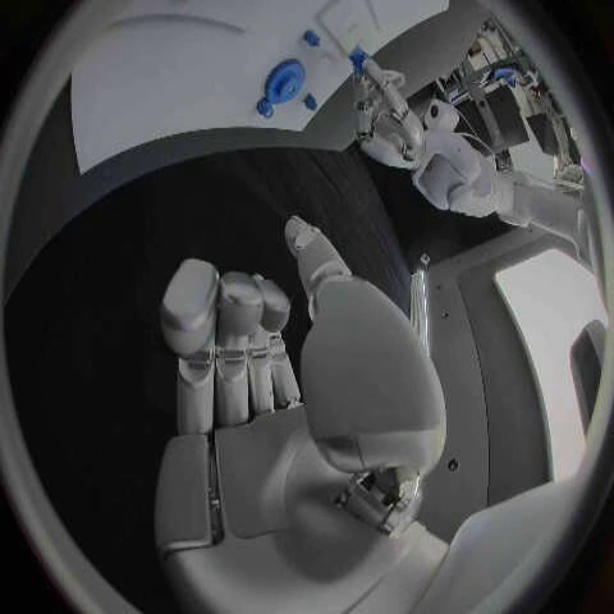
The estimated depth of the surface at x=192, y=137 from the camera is 0.5 feet.
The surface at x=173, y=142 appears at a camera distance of 0.4 feet.
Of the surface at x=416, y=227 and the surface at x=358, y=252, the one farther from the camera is the surface at x=416, y=227.
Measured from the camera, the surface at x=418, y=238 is 7.8 feet away.
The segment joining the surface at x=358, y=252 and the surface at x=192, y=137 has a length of 4.5 feet.
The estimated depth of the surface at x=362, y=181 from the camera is 6.0 feet.
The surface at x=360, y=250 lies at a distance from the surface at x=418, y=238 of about 5.9 feet.
